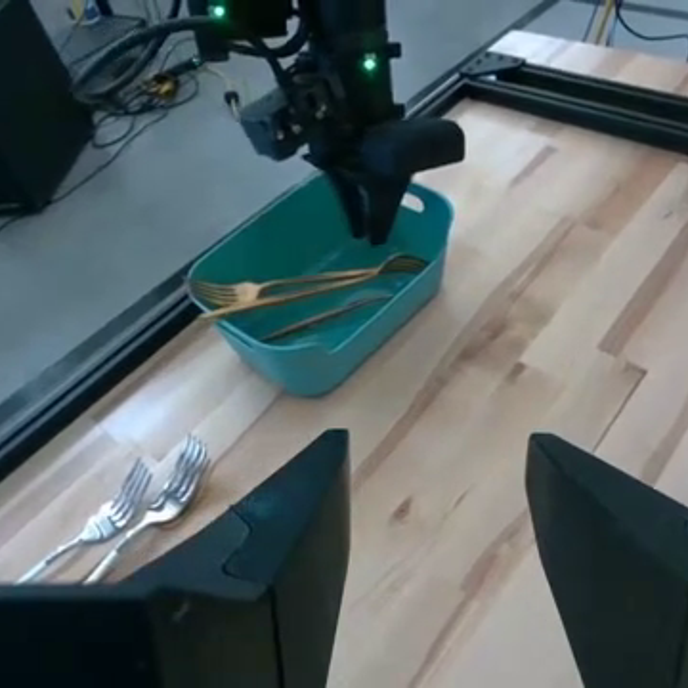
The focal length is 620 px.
Q: What is the depth gap between the gripper fingertips and the fork at <107, 522>, along the approach direction only?
A: 11.1 inches
Q: My fingers vs the fork at <107, 522>: how far apart, left to right?
A: 8.3 inches left
Q: Looking at the wrist camera feed, what's the up/down separation between the fork at <107, 522> and the gripper's pointing line?
A: 8.5 inches down
